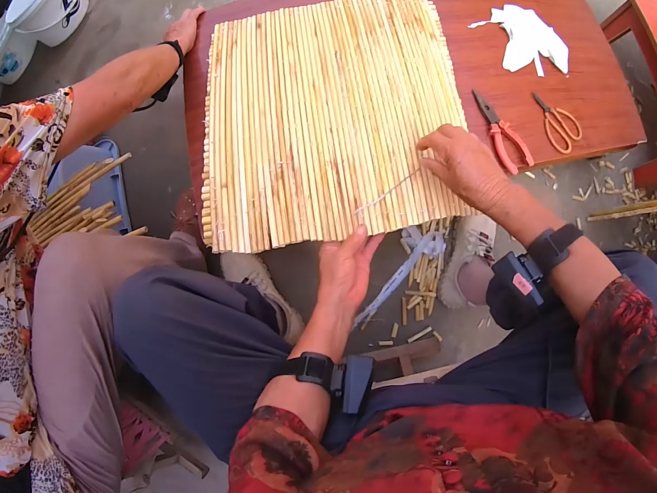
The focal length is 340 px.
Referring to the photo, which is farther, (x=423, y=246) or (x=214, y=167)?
(x=423, y=246)

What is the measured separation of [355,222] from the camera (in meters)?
0.46

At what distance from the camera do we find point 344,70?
47.3cm

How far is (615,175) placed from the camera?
0.65 metres

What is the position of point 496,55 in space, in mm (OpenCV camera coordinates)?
(299, -347, 487)

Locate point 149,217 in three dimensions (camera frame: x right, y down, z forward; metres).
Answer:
(-0.441, -0.066, 0.744)

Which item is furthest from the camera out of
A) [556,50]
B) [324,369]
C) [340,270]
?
[556,50]

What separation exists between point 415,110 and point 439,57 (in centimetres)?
11.4

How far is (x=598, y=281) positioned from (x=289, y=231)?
0.37 metres

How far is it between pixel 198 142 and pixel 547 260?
1.636 ft

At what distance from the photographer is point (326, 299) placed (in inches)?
16.12

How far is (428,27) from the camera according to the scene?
0.47 meters

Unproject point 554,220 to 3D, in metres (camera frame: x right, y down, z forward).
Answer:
(0.237, -0.026, 0.298)

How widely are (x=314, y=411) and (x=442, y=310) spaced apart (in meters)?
0.43

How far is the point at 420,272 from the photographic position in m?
0.68

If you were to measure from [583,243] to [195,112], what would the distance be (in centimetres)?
56.6

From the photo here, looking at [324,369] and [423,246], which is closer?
[324,369]

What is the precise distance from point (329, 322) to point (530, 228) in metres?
0.25

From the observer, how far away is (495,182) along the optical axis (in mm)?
339

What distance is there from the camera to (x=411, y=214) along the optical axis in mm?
463

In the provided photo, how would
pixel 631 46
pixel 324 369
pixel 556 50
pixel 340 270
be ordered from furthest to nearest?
pixel 631 46
pixel 556 50
pixel 340 270
pixel 324 369

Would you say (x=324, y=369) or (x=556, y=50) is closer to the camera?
(x=324, y=369)

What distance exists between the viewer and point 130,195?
2.442 ft
